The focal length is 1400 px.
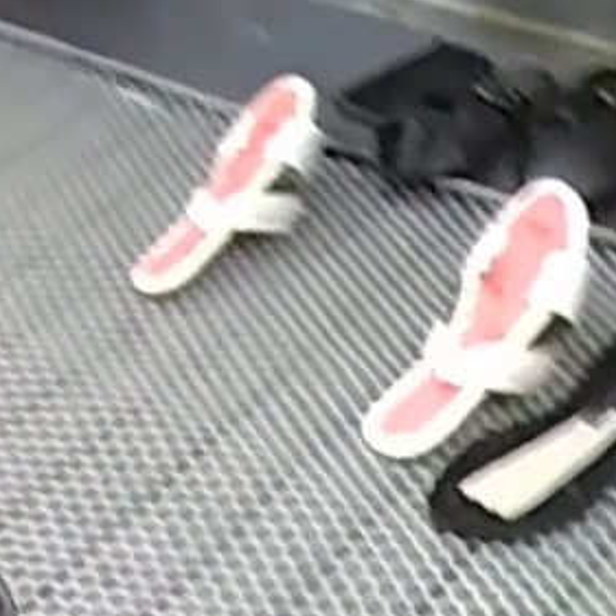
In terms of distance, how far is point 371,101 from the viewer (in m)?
1.367

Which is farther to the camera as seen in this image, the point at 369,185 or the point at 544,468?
the point at 369,185

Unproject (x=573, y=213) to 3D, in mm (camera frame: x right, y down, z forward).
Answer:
(196, -71, 1070)

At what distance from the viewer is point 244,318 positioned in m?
1.123

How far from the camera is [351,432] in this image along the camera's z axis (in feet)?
3.362

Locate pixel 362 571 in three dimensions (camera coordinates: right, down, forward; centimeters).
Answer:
(3.4, 16.8, 92.5)

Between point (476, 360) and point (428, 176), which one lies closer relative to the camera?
point (476, 360)

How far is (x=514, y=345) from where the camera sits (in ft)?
3.377

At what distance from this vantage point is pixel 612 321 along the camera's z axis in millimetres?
1092

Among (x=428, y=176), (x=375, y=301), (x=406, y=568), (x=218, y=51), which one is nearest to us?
(x=406, y=568)

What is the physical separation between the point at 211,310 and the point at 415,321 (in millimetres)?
162

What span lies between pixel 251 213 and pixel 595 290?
281 millimetres

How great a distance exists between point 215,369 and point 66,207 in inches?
10.62

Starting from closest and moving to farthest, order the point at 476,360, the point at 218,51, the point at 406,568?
the point at 406,568
the point at 476,360
the point at 218,51

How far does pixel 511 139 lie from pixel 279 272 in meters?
0.267

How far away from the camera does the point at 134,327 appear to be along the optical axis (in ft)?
3.666

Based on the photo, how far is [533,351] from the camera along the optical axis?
3.395 ft

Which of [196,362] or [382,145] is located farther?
[382,145]

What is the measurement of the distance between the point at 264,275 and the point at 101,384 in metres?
0.174

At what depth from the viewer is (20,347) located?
1085mm

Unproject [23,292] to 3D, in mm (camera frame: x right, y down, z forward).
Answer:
(-236, -12, 1148)

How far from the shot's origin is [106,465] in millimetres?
998

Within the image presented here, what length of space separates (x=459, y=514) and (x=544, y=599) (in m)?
0.080
